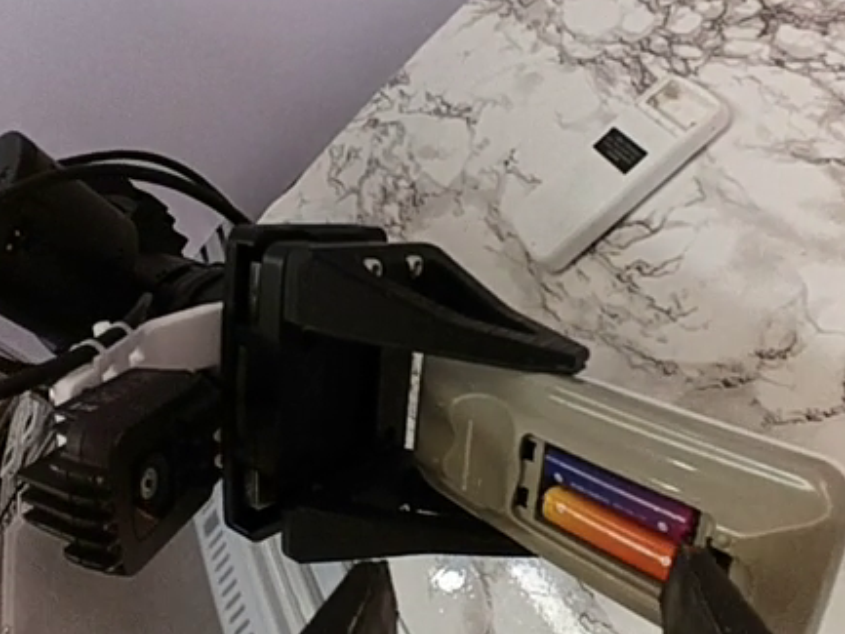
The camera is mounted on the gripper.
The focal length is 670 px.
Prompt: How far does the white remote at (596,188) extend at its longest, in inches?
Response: 5.2 in

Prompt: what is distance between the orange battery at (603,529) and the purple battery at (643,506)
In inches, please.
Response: 0.5 in

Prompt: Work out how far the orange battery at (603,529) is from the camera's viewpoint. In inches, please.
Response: 5.6 in

